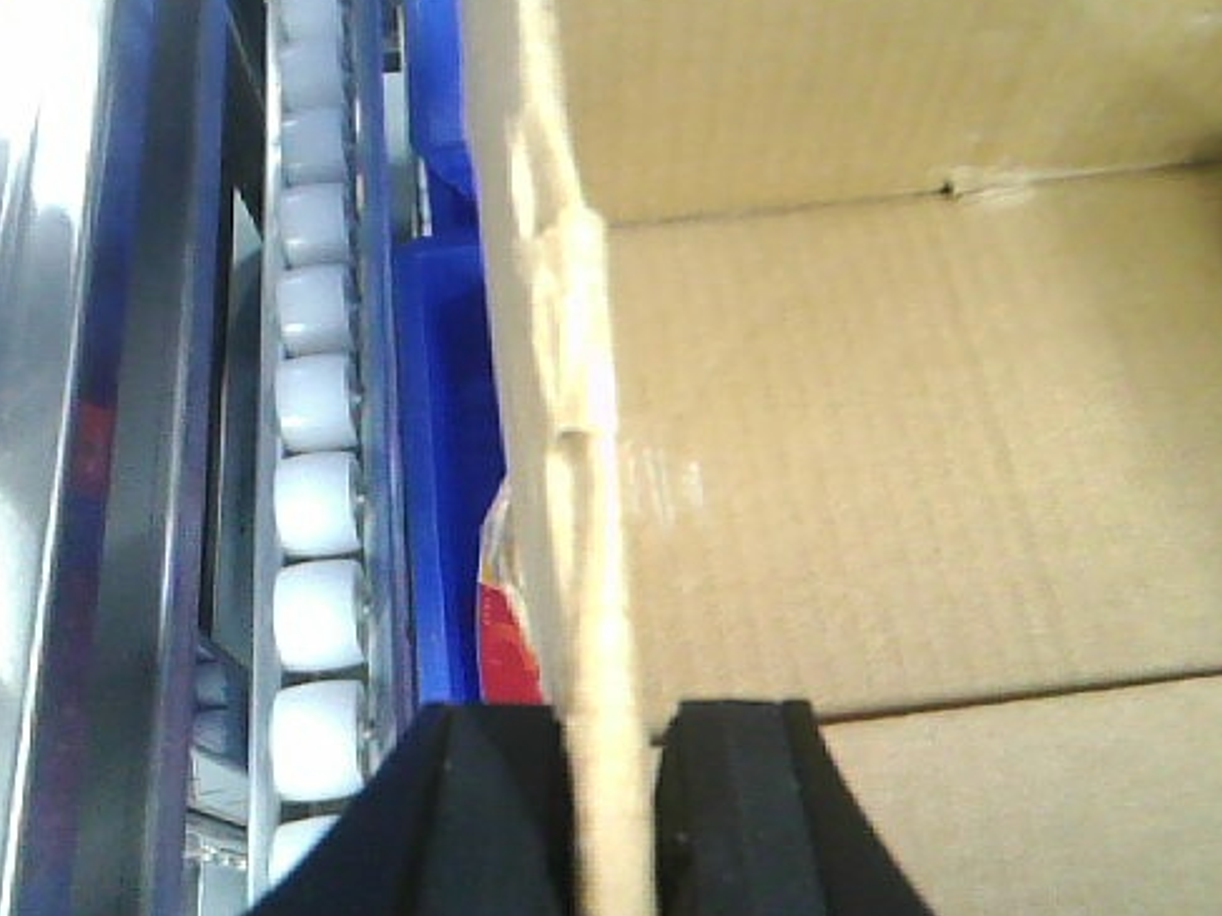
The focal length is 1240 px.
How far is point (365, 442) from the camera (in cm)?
38.7
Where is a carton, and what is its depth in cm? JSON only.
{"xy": [999, 460], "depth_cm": 32.6}
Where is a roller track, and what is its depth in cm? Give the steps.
Position in the image: (314, 437)
Edge pixels: (261, 389), (389, 392)
Size in the image = sqrt((389 - 261)^2 + (392 - 389)^2) = 128 px
Physical size ≈ 4.0 cm
Depth = focal length * physical size / size in the image = 1240 * 4.0 / 128 = 38.8 cm
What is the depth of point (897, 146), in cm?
33.8
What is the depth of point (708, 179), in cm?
34.0
